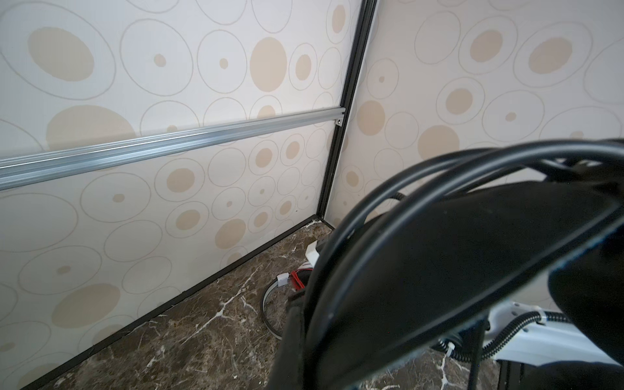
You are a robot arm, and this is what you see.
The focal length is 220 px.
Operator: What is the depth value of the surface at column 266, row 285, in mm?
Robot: Approx. 672 mm
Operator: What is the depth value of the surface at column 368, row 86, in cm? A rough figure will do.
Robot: Approx. 70 cm
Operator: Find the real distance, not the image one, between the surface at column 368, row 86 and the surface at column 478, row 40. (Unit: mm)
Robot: Approx. 282 mm
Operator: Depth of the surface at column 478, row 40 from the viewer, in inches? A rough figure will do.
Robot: Approx. 19 in
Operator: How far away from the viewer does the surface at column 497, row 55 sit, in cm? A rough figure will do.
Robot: Approx. 48 cm
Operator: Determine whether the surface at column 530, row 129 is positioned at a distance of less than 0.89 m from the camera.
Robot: Yes
